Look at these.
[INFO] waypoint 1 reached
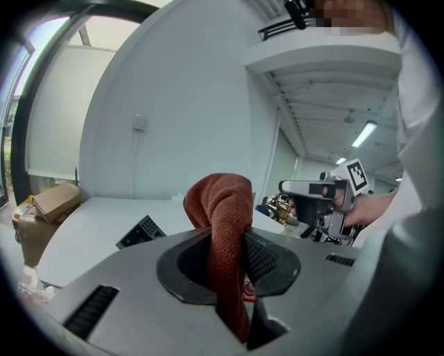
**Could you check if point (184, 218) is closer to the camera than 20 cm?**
no

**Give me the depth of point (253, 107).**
123.7 cm

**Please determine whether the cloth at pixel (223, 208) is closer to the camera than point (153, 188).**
yes

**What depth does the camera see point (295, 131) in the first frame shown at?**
241.4 cm

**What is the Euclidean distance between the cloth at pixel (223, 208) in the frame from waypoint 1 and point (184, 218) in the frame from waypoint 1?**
54.7 cm

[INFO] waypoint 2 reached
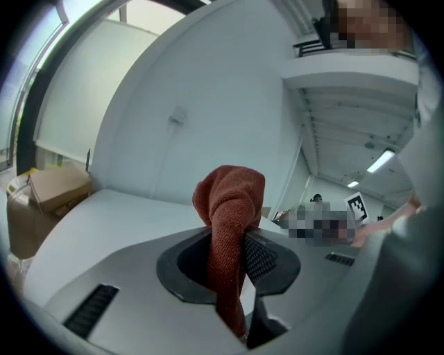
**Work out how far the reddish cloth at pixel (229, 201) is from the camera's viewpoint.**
9.0 cm

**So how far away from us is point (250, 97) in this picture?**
78.0 cm

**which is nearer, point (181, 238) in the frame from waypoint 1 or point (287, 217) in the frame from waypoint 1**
point (181, 238) in the frame from waypoint 1

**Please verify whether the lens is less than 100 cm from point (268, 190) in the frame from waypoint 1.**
no

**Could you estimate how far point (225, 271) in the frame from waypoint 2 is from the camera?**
6.5 cm

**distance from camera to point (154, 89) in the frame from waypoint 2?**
40.6 cm

